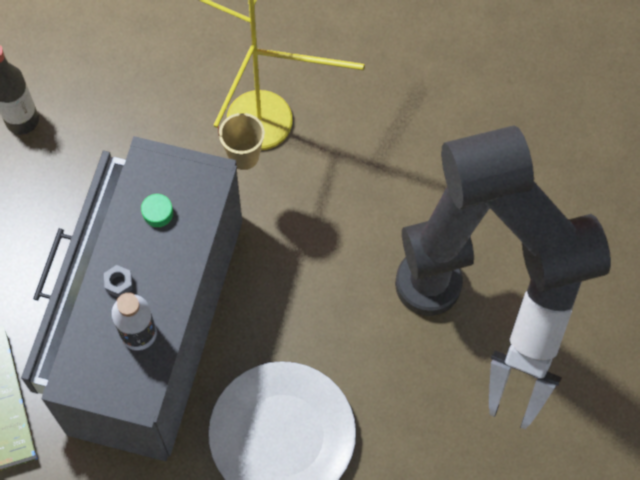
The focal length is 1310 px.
The depth of the cylinder at column 157, row 210 is one hundred ninety-six centimetres.
The estimated distance from the cup at column 242, row 139 to the spot at column 616, row 474 is seventy-nine centimetres.
The 3D distance between the cylinder at column 157, row 210 and the plate at column 282, row 426 comes to forty centimetres.
The segment joining the spot at column 61, row 410 and the bottle at column 134, row 321 has a length of twenty centimetres.
Relative to the camera, the plate at column 282, row 426 sits at a depth of two hundred seven centimetres.
As the crow flies, the spot at column 212, row 47 to the spot at column 538, row 177 is sixty-two centimetres.
Measured from the camera, the spot at column 260, row 118 is two hundred twenty-six centimetres away.
